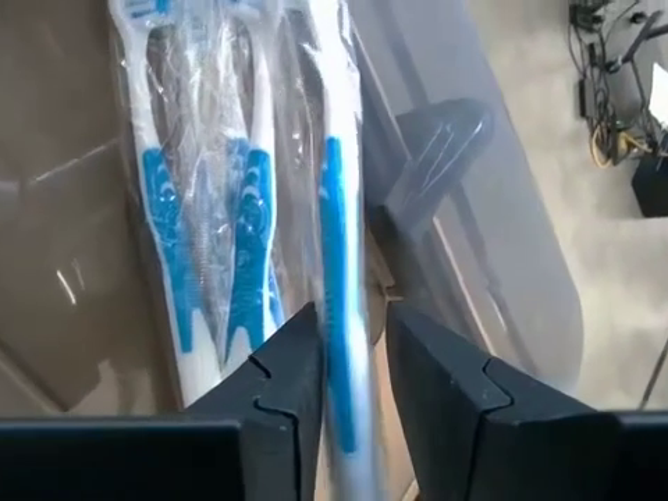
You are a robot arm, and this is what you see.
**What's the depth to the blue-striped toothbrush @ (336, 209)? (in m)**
That's 0.099 metres.

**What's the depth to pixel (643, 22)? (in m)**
That's 2.629 metres.

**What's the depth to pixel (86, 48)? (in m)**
That's 0.134 metres.

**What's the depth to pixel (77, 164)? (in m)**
That's 0.132 metres.

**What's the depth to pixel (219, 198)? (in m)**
That's 0.125 metres.

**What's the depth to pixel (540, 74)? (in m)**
That's 2.012 metres.

